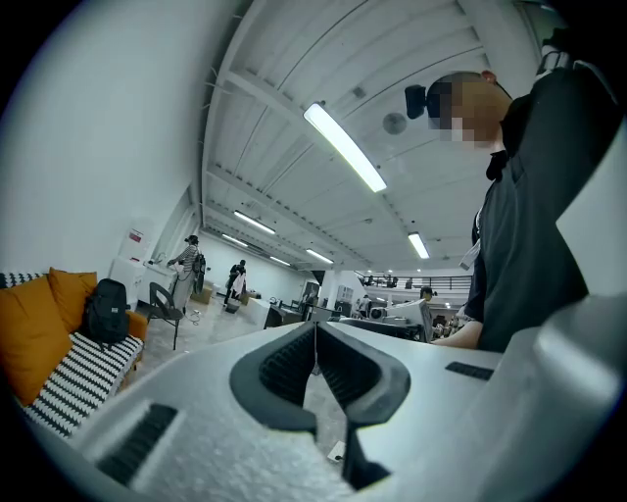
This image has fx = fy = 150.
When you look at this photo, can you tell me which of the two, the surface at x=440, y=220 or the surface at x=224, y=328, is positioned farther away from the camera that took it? the surface at x=224, y=328
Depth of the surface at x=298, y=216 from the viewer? 3.3 meters
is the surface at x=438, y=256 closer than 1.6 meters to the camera no
